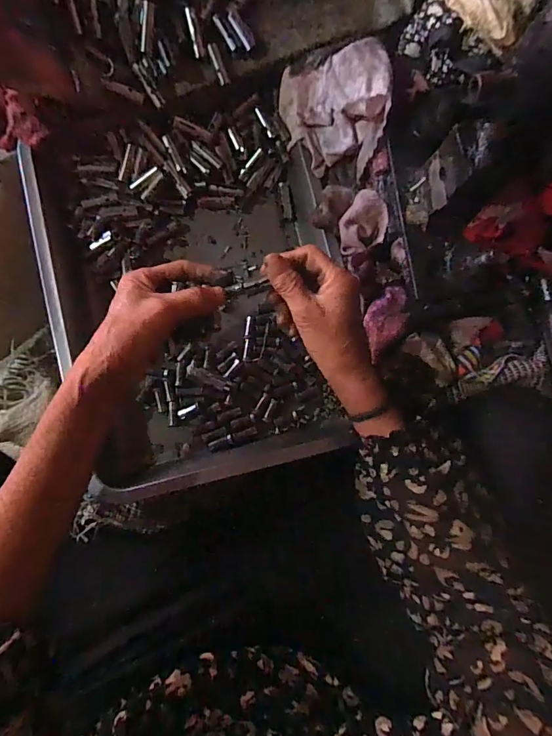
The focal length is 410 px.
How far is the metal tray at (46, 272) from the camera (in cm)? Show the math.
Endpoints: (29, 151), (95, 494)
Actual size: about 35.6 cm
Size in the image = sqrt((95 - 29)^2 + (494 - 151)^2) = 349 px
Distance = focal length * actual size / size in the image = 410 * 35.6 / 349 = 41.8 cm
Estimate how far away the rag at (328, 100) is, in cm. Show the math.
Endpoints: (358, 39), (357, 183)
Actual size: about 13.6 cm
Size in the image = sqrt((358 - 357)^2 + (183 - 39)^2) = 144 px
Distance = focal length * actual size / size in the image = 410 * 13.6 / 144 = 38.7 cm
